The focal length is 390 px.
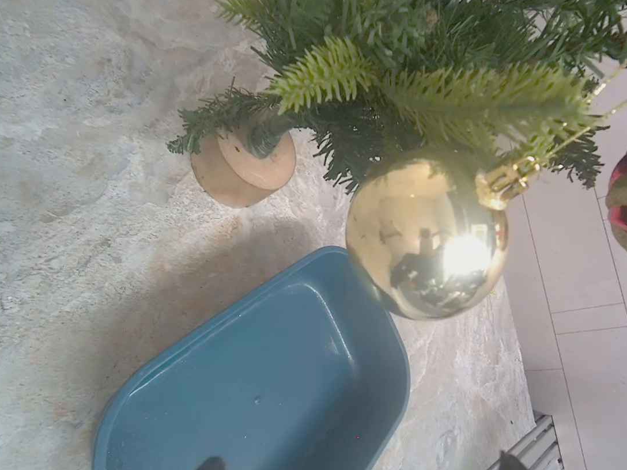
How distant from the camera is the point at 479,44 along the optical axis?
0.531 feet

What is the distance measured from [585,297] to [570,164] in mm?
584

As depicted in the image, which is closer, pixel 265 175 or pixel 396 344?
pixel 265 175

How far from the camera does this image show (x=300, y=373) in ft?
1.169

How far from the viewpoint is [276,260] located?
372 mm

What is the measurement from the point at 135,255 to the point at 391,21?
0.238 metres

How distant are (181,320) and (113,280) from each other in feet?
0.174

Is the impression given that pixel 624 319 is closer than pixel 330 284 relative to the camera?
No

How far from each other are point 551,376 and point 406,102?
2.433ft

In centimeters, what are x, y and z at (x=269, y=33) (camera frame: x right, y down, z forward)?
(-1.9, -9.0, 19.2)

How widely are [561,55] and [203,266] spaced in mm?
278

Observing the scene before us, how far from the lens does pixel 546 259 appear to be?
690 millimetres

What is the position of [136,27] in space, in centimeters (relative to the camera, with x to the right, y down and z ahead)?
(-14.2, -15.9, 34.6)

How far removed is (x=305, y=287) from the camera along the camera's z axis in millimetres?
382

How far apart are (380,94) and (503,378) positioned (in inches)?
22.29

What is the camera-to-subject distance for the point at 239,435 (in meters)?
0.309

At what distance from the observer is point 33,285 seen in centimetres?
26.0

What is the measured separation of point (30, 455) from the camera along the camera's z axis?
0.781ft

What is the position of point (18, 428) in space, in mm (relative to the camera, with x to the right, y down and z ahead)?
(-164, 103, 239)

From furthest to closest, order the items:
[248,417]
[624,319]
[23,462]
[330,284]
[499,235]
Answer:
1. [624,319]
2. [330,284]
3. [248,417]
4. [23,462]
5. [499,235]

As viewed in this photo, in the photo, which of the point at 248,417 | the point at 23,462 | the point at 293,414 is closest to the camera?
the point at 23,462

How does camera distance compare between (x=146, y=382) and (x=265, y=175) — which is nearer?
(x=146, y=382)

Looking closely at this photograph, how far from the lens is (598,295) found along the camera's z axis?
2.043ft
